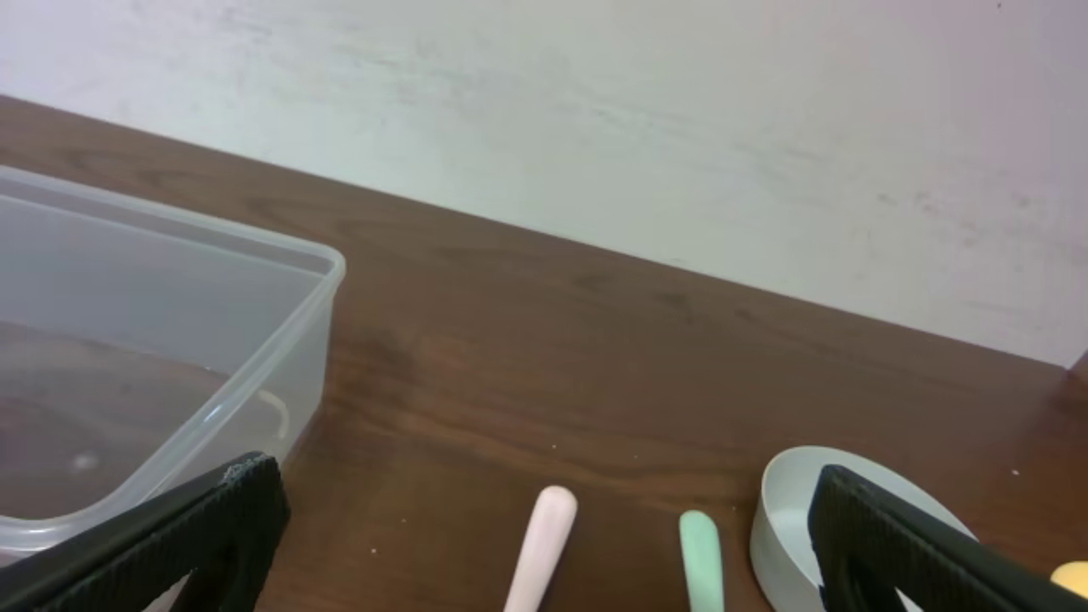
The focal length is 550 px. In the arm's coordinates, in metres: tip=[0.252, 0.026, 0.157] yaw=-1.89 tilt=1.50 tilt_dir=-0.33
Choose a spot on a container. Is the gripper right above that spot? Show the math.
Container: pixel (167, 300)
Where the gripper would land: below the picture
Offset right in the picture ≈ -0.208 m
Offset up in the picture ≈ 0.218 m
Picture right, in the arm's axes = (cos(yaw), sin(yaw)) = (cos(-1.89), sin(-1.89)) = (-0.314, -0.949)
Picture up, in the arm's axes = (-sin(yaw), cos(yaw)) = (0.949, -0.314)
Move = offset right * picture right + offset up * picture up = -0.208 * (-0.314, -0.949) + 0.218 * (0.949, -0.314) = (0.272, 0.129) m
New position = tip + move = (0.252, 0.026) + (0.272, 0.129) = (0.524, 0.155) m
Length of the move = sqrt(0.272^2 + 0.129^2) = 0.301 m
Lined up (within 0.02 m)? 0.301 >= 0.02, so no
